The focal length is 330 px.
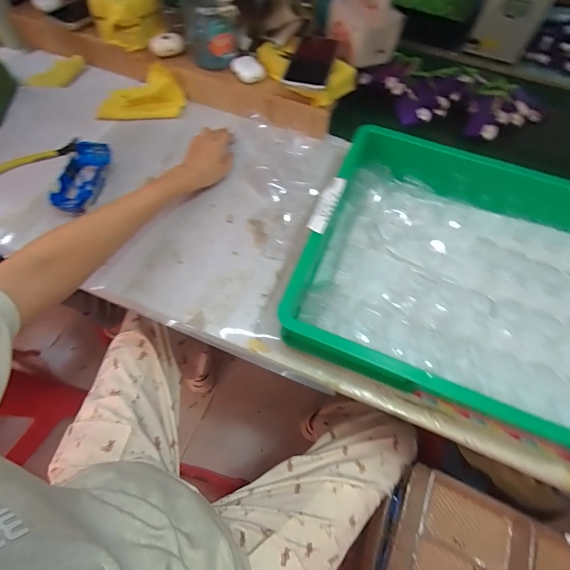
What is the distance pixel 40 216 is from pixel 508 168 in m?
0.730

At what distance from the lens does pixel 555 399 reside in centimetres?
39.3

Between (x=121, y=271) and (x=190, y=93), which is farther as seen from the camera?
(x=190, y=93)

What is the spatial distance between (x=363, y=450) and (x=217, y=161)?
0.552 m

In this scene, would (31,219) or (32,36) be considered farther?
(32,36)

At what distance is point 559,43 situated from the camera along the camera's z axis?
30.49 inches

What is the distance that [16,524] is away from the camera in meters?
0.238

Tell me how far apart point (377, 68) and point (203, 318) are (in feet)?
2.075

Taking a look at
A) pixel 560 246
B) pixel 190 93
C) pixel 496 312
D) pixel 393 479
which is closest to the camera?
pixel 496 312

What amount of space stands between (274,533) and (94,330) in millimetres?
934

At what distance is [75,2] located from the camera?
694 mm

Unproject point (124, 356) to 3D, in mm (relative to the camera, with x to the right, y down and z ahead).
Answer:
(-307, 136, 628)

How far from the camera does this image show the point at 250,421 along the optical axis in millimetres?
1081

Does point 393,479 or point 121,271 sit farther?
point 393,479

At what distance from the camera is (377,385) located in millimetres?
413

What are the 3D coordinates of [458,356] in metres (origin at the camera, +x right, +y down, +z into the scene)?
(0.218, 0.089, 0.414)

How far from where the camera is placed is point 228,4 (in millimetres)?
519

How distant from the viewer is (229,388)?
44.38 inches

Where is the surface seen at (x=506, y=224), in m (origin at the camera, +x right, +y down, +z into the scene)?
(0.350, -0.095, 0.521)

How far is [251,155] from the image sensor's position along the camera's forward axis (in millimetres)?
594

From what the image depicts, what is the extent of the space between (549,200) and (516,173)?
68mm

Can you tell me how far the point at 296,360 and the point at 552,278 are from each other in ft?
1.279

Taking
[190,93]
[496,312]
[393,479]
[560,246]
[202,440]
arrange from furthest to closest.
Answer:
[202,440] → [190,93] → [393,479] → [560,246] → [496,312]
